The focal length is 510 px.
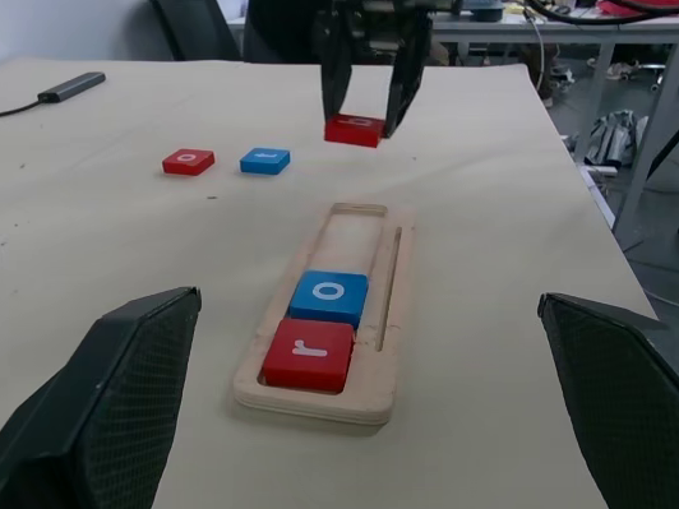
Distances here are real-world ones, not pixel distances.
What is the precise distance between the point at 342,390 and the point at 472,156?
30.9 cm

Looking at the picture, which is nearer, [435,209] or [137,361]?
[137,361]

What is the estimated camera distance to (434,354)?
0.757 feet

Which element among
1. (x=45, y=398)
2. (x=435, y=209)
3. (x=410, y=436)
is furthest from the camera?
(x=435, y=209)

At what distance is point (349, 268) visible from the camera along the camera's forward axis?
28.8 centimetres

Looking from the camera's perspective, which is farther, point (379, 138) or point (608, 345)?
point (379, 138)

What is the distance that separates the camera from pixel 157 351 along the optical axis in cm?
8.0

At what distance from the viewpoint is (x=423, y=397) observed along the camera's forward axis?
0.21 meters

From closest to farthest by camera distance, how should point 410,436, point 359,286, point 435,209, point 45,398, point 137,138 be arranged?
point 45,398 < point 410,436 < point 359,286 < point 435,209 < point 137,138

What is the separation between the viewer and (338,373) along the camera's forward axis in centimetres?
20.3

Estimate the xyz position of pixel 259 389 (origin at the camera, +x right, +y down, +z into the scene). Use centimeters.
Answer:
(-3.3, 5.6, 20.5)

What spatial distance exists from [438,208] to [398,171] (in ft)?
0.24

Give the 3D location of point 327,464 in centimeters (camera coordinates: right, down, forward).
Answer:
(-0.4, 7.8, 18.3)

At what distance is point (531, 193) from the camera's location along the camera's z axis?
1.264 feet

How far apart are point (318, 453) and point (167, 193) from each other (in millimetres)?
275

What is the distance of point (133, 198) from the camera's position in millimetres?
391

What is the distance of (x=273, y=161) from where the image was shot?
41.6 cm

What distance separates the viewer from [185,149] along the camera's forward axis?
0.45m

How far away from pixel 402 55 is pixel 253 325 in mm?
192

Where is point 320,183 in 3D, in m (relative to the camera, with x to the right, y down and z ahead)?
(-0.015, -0.057, 0.406)

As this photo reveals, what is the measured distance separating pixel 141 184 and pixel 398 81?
0.743ft

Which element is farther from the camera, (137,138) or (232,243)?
(137,138)

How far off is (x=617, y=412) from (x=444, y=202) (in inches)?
12.06
